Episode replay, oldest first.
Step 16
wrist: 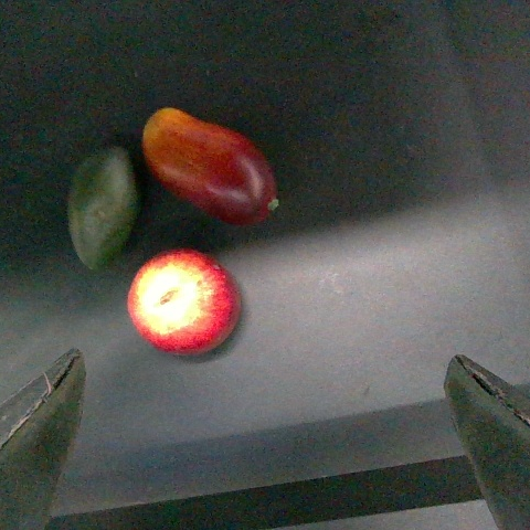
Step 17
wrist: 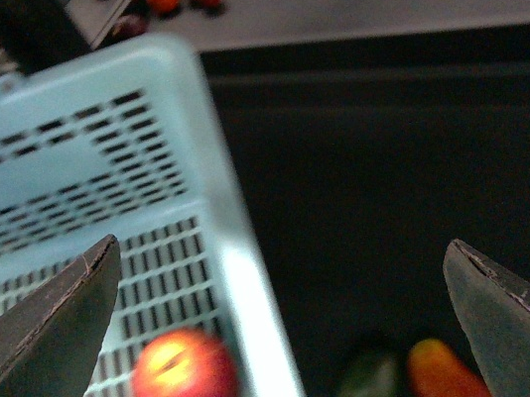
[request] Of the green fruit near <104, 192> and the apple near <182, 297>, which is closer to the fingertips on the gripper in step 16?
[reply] the apple
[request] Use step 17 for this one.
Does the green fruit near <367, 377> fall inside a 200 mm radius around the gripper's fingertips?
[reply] no
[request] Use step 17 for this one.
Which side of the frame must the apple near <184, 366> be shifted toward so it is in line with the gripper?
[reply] right
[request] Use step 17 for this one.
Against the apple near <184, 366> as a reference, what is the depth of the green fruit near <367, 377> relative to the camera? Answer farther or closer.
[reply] farther
